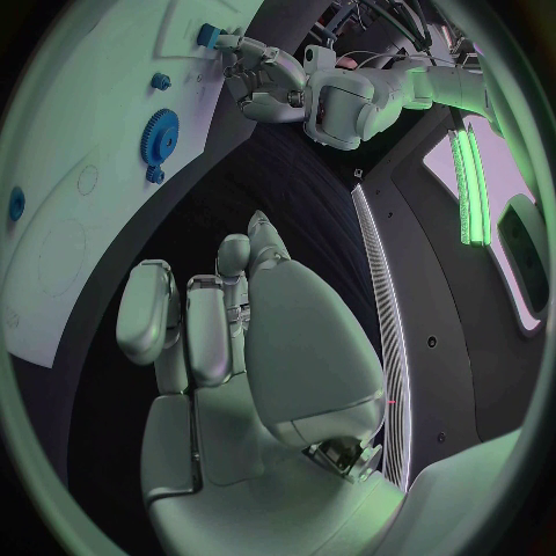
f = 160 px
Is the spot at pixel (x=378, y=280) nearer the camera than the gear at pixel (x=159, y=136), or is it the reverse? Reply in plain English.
The gear at pixel (x=159, y=136).

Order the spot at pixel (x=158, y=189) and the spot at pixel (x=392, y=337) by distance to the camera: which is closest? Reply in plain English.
The spot at pixel (x=158, y=189) is nearer.

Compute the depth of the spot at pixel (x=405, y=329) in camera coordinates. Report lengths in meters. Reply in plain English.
The depth is 1.16 meters.

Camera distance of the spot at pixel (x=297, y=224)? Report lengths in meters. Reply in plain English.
Approximately 1.08 meters.

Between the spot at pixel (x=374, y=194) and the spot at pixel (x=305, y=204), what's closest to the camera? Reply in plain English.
I'd say the spot at pixel (x=305, y=204).

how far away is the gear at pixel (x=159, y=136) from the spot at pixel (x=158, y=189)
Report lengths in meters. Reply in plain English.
0.11 meters or so.

